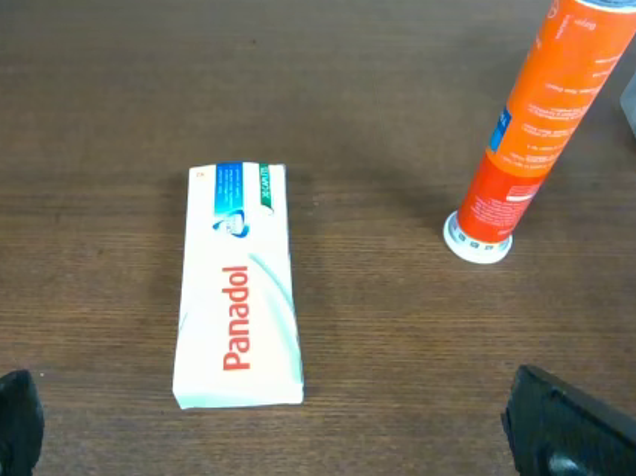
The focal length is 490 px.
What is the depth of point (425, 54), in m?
0.369
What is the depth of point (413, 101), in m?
0.335
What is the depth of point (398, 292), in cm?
24.2
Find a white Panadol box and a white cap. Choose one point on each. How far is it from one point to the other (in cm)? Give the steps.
White Panadol box: at (239, 369), depth ~ 19.1 cm
White cap: at (477, 252), depth ~ 24.9 cm
Offset in the image plane ~ 12.6 cm
Depth offset = 24.9 - 19.1 = 5.8 cm
Total distance = sqrt(offset in the image plane**2 + depth offset**2) = sqrt(12.6**2 + 5.8**2) = 13.9 cm
